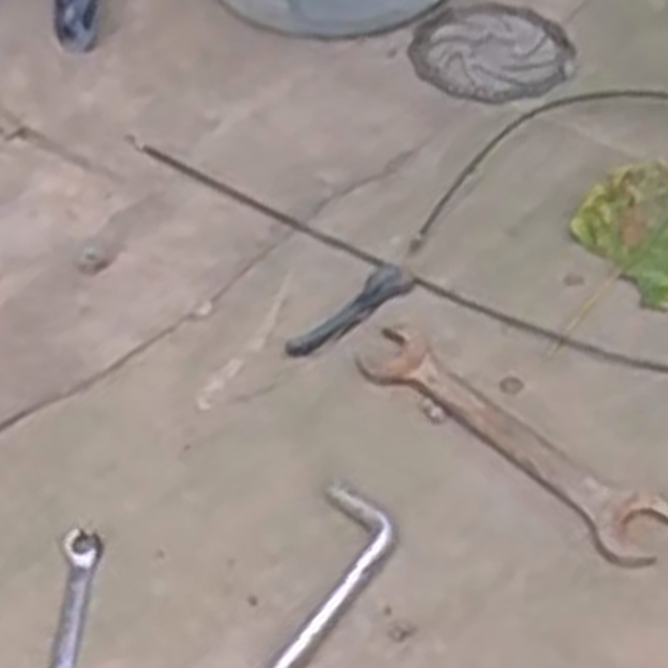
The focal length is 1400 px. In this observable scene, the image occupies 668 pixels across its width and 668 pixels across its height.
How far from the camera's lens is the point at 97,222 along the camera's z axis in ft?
3.836

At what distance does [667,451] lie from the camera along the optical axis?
972 millimetres

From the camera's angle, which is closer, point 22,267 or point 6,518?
point 6,518

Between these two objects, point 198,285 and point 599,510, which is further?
point 198,285

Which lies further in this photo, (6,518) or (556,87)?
(556,87)

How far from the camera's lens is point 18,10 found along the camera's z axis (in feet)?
4.469

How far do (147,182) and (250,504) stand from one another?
357 millimetres

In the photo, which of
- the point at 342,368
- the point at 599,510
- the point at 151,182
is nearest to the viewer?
the point at 599,510

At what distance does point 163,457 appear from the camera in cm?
99.3

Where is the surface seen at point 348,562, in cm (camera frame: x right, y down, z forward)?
(1.0, 14.7, 90.3)

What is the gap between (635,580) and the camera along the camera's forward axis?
2.942 feet

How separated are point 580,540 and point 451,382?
0.541 feet

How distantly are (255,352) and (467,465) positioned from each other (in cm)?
19.6

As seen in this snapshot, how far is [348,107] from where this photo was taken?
1258 mm

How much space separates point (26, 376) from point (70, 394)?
3.8 cm

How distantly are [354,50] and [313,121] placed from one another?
116 millimetres

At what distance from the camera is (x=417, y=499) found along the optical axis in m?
0.931

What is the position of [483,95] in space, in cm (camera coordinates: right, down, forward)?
(13.4, -21.4, 126.0)

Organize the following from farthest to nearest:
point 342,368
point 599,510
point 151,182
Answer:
1. point 151,182
2. point 342,368
3. point 599,510

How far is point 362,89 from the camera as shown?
1.278 m

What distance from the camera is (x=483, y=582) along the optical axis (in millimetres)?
895

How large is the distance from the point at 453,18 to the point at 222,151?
28.8 centimetres

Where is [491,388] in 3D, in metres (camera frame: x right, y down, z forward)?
(0.116, 0.040, 1.030)
